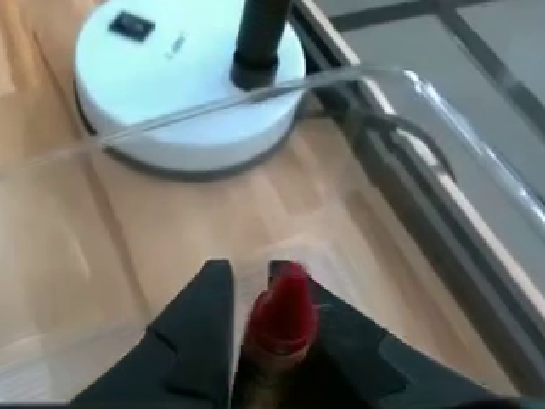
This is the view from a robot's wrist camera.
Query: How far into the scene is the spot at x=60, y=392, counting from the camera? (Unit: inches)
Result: 8.6 inches.
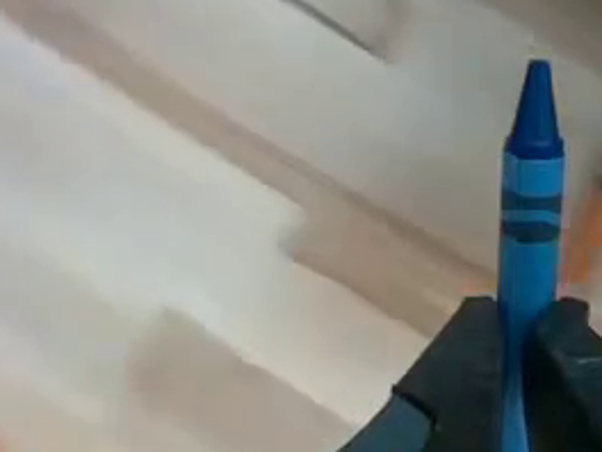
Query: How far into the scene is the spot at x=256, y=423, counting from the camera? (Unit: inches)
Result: 8.3 inches.
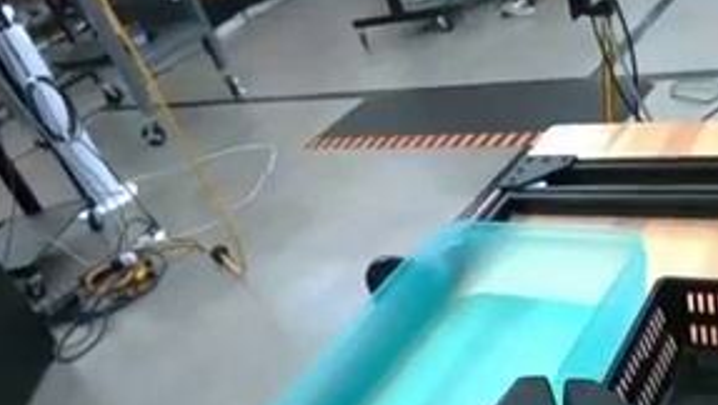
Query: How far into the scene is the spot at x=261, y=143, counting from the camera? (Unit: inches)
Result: 156.6 inches.
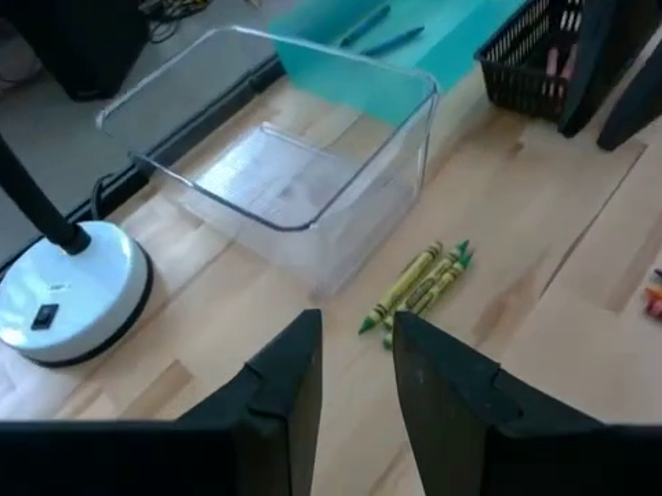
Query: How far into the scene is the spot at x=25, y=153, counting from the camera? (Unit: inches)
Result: 81.2 inches.
